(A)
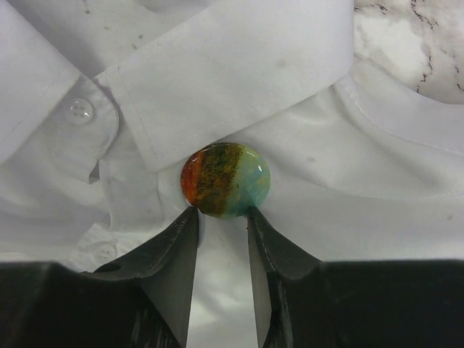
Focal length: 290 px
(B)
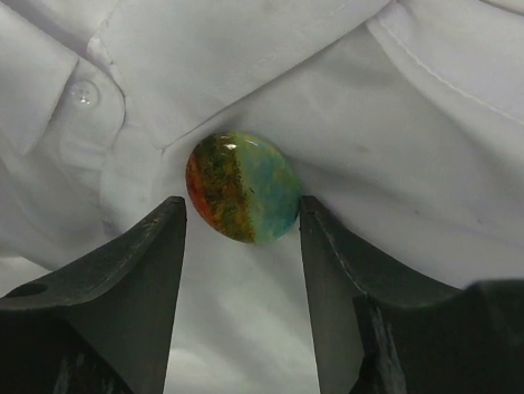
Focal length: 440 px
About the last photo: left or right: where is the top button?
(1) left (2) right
1
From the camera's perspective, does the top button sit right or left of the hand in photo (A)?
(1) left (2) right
1
